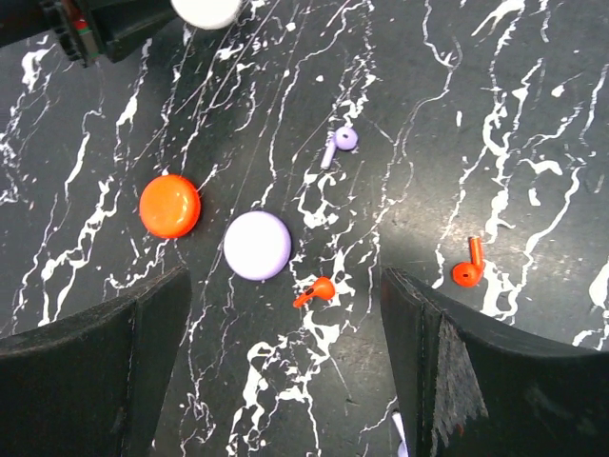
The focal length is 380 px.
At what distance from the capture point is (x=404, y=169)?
256 mm

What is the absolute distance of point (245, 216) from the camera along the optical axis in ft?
0.876

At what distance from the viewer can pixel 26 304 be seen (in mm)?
345

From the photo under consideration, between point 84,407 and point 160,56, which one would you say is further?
point 160,56

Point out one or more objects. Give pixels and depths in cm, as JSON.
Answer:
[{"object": "purple puck", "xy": [257, 246], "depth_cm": 26.0}, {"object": "red puck", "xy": [170, 206], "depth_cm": 28.1}, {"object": "purple earbud", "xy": [338, 145], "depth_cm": 26.0}]

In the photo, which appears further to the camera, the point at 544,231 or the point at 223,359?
the point at 223,359

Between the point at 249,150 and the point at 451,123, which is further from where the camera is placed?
the point at 249,150

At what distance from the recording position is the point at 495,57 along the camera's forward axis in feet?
0.795

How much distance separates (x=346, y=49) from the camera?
0.885 ft

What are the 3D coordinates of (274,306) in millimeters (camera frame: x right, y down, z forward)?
(-23, 55, 278)

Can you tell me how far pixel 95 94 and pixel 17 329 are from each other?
0.755 ft

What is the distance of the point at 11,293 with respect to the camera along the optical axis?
0.350 metres

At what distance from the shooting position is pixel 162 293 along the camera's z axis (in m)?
0.116

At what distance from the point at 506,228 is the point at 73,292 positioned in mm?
352

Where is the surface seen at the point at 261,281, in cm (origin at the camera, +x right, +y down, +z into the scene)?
(-3.3, 3.7, 28.1)

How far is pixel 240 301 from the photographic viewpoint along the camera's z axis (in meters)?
0.285

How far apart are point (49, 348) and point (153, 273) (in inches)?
10.01

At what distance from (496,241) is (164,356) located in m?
0.209
